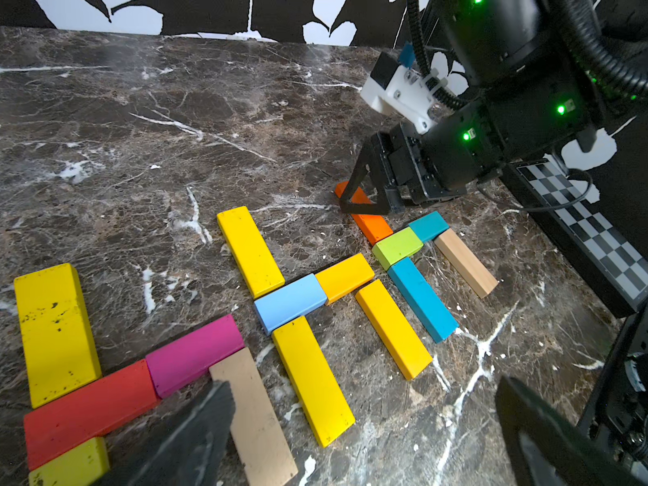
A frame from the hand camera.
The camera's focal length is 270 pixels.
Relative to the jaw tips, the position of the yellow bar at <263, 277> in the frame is higher.
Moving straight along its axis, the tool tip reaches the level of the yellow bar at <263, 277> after 146 millimetres.
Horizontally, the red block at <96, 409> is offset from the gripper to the left.
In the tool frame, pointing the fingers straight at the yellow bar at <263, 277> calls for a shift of 90 millimetres left and 58 millimetres down.
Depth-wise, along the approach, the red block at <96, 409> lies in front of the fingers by 44 millimetres.
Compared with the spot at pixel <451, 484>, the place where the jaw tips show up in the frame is higher.
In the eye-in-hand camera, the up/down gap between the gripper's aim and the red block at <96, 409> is 80 millimetres down.
